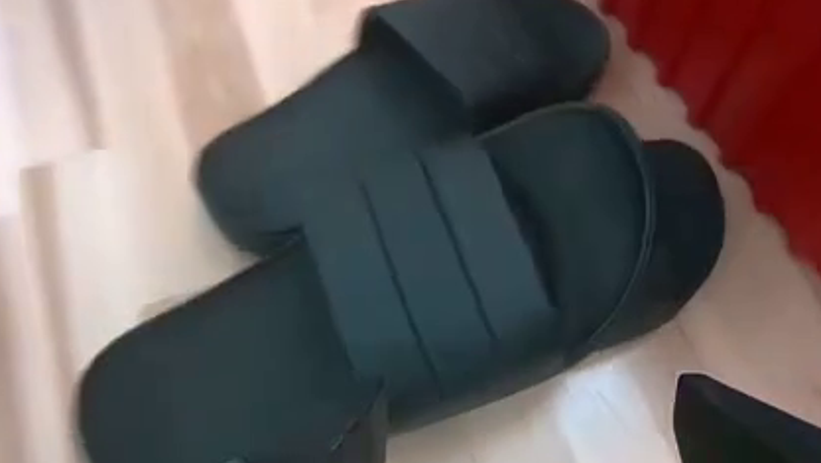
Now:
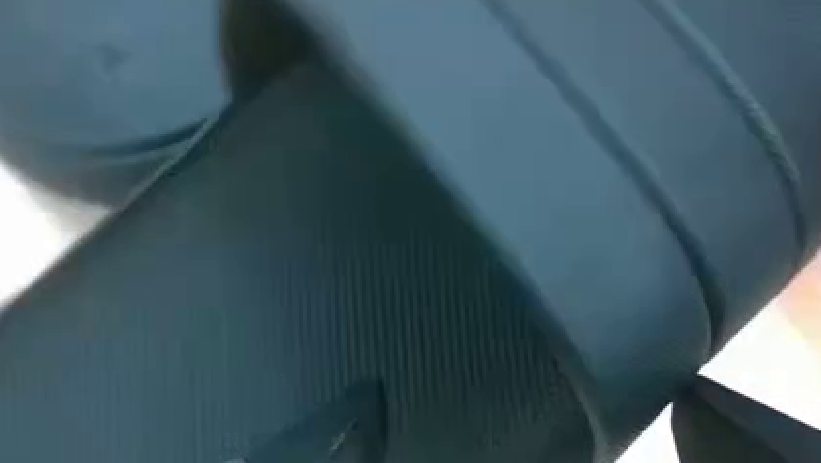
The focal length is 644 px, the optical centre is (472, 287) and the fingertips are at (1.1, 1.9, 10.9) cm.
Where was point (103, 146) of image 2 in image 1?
[261, 231]
